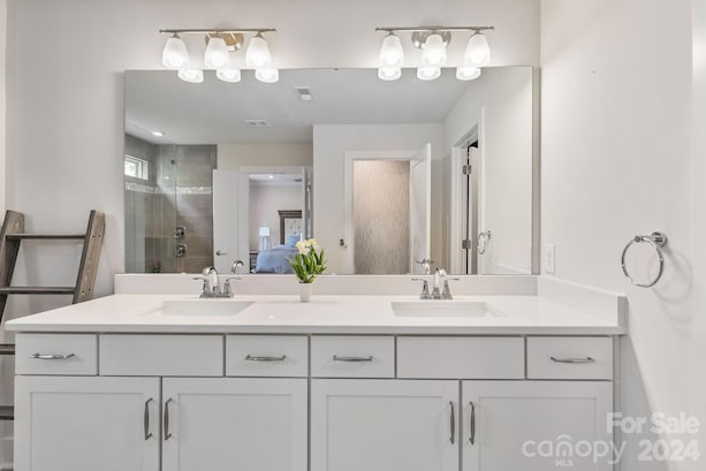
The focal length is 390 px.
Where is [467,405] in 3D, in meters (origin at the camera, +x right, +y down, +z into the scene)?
(0.39, 0.58, 1.31)

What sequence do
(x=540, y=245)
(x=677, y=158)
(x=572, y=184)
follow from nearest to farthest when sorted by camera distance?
(x=677, y=158), (x=572, y=184), (x=540, y=245)

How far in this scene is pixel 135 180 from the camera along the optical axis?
199 centimetres

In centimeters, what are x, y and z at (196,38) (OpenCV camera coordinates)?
(-79, -99, 195)

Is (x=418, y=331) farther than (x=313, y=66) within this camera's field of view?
No

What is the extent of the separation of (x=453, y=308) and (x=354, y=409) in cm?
69

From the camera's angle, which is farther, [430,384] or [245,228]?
[245,228]

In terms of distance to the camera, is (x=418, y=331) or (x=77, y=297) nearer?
(x=418, y=331)

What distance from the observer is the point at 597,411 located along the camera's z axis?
4.25 ft

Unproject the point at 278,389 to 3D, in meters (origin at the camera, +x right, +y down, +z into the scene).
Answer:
(-0.26, 0.53, 1.34)

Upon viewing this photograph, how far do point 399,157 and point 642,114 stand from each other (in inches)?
40.2

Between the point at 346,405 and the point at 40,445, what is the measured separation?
3.55 ft

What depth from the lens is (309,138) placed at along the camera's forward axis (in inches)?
78.4

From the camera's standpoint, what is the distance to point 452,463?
4.30ft

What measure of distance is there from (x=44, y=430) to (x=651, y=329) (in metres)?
2.03

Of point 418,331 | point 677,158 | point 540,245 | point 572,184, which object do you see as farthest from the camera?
point 540,245

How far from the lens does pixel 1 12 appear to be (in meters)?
1.90

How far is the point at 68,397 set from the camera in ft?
4.48

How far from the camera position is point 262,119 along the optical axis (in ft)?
6.53

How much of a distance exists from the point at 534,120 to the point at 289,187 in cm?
126

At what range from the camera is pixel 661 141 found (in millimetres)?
1090

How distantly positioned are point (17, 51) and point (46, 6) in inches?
10.5

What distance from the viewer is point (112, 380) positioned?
1362 millimetres
